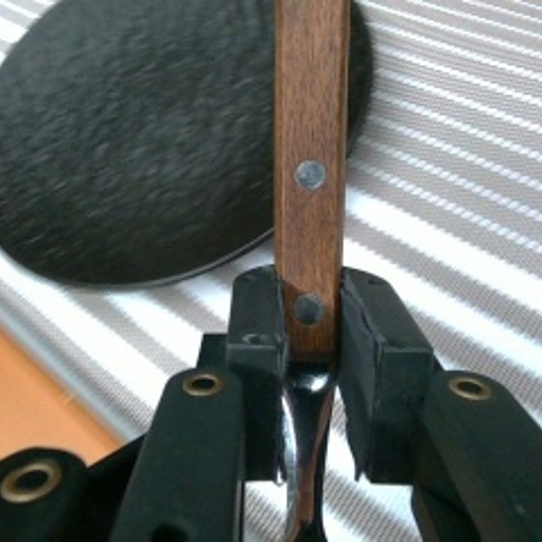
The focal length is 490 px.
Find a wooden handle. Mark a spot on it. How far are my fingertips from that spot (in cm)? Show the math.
Where the fingertips would meet: pixel (297, 299), depth ≈ 11.2 cm
Wooden handle: pixel (317, 93), depth ≈ 8.6 cm
Forward = object depth - fingertip depth = 8.6 - 11.2 = -2.6 cm
Right of the fingertips ≈ 0.1 cm
Down from the fingertips ≈ -3.8 cm
Distance = sqrt(forward^2 + right^2 + down^2) = sqrt((-2.6)^2 + 0.1^2 + (-3.8)^2) = 4.6 cm
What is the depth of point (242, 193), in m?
0.214
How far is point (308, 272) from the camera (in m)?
0.091
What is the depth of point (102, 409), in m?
0.205
